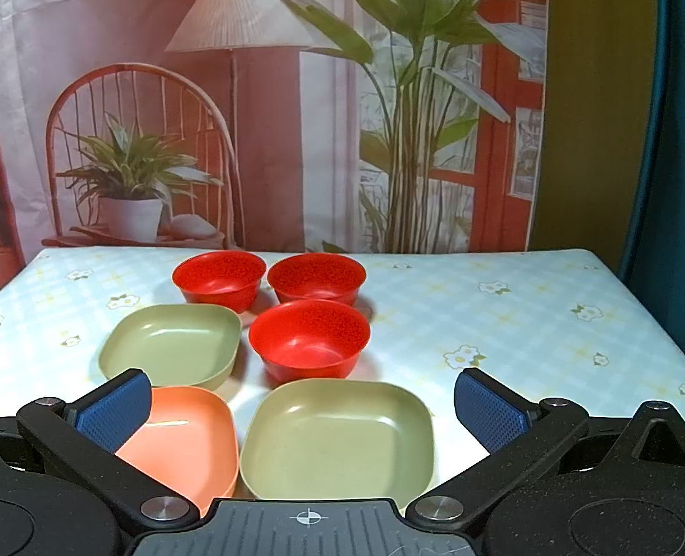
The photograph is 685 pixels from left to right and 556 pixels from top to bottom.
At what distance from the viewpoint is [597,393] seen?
416mm

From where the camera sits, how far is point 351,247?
2.625 ft

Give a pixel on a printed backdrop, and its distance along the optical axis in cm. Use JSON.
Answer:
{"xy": [225, 33], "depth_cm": 63.8}

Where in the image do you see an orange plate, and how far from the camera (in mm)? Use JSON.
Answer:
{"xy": [188, 441], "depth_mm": 368}

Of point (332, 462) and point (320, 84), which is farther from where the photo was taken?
point (320, 84)

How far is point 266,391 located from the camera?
437mm

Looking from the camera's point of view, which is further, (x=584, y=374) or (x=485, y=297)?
(x=485, y=297)

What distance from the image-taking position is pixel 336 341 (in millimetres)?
483

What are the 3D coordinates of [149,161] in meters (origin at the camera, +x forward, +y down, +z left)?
(0.751, -0.205, 0.337)

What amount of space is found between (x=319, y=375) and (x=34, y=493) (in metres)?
0.36

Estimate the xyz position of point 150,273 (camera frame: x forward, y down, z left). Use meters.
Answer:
(0.653, -0.006, 0.284)

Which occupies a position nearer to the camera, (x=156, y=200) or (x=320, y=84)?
(x=320, y=84)

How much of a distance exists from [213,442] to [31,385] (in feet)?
0.75

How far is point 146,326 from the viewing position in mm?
499

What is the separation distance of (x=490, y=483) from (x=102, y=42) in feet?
2.79

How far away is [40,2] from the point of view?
2.002 ft

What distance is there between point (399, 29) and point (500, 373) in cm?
50.0

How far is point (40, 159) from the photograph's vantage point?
0.76m

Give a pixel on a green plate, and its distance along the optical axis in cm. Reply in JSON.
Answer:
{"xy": [171, 345], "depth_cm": 48.8}

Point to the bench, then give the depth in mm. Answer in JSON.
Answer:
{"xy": [524, 320], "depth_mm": 543}

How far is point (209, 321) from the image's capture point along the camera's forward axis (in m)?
0.51
